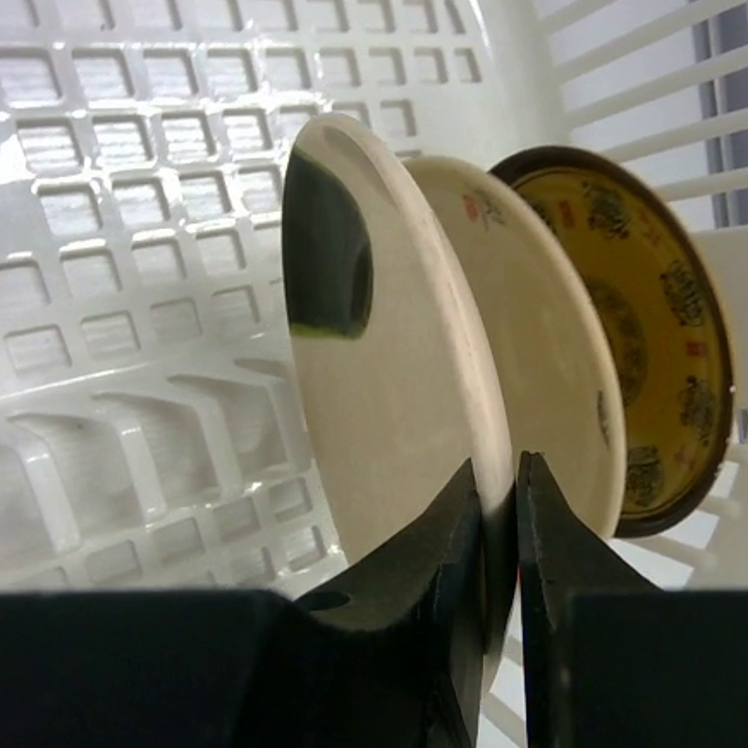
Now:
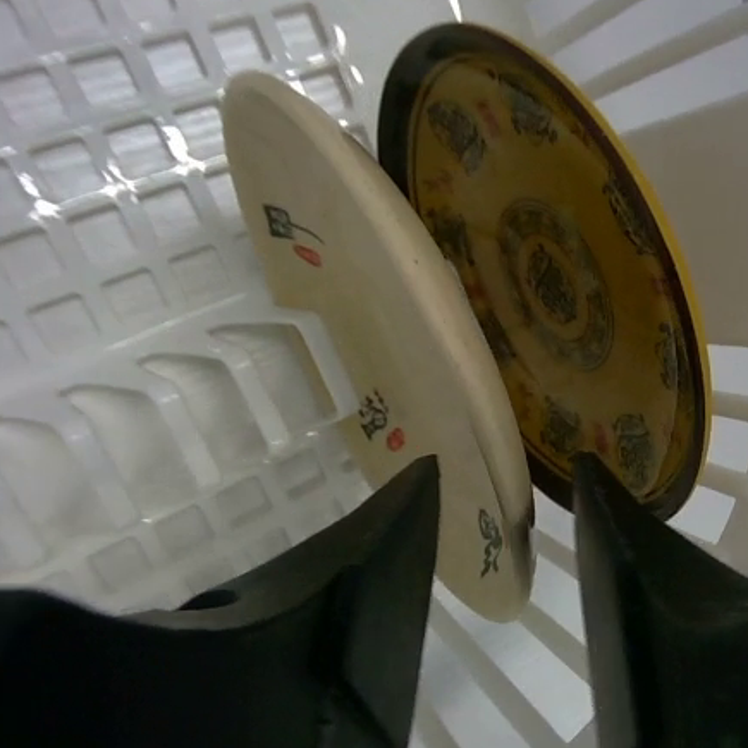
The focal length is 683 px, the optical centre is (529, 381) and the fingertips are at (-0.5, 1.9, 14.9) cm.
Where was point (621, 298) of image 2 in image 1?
[657, 356]
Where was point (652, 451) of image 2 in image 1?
[660, 475]
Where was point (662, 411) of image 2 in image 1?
[676, 443]
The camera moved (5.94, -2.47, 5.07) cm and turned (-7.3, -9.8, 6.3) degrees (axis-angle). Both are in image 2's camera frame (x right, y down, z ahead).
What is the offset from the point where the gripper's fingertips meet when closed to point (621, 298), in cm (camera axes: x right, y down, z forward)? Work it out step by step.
Same point in image 1: (657, 356)
Lens distortion: small
Without the rotation = (657, 356) rotated by (7.3, 9.8, -6.3) degrees = (777, 243)
Disparity in x = 777 - 621 = 156 px
Pixels from centre = 777 - 529 = 248 px
Depth = (focal length * move right - pixels from centre * move ahead) / disparity = (683 * 5.94 - 248 * 5.07) / 156 = (4057.02 - 1257.36) / 156 = 2799.66 / 156 = 17.9 cm
Right of the camera = (x - centre x) * depth / focal length = (621 - 529) * 17.9 / 683 = 2.4 cm
Down from the camera = (y - centre y) * depth / focal length = (298 - 381) * 17.9 / 683 = -2.2 cm
From the fingertips = (right, down, depth) - fingertips = (2.4, -2.2, 17.9) - (-0.5, 1.9, 14.9) = (2.9, -4.1, 3.0) cm
Between the fingers? no
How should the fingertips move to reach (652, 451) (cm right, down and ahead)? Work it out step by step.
Same point in image 1: (660, 475)
Lens distortion: small
Without the rotation = (660, 475) rotated by (7.3, 9.8, -6.3) degrees = (790, 368)
Disparity in x = 790 - 652 = 138 px
Pixels from centre = 790 - 529 = 261 px
Depth = (focal length * move right - pixels from centre * move ahead) / disparity = (683 * 5.94 - 261 * 5.07) / 138 = (4057.02 - 1323.27) / 138 = 2733.75 / 138 = 19.8 cm
Right of the camera = (x - centre x) * depth / focal length = (652 - 529) * 19.8 / 683 = 3.6 cm
Down from the camera = (y - centre y) * depth / focal length = (451 - 381) * 19.8 / 683 = 2.0 cm
From the fingertips = (right, down, depth) - fingertips = (3.6, 2.0, 19.8) - (-0.5, 1.9, 14.9) = (4.1, 0.1, 4.9) cm
Between the fingers? no
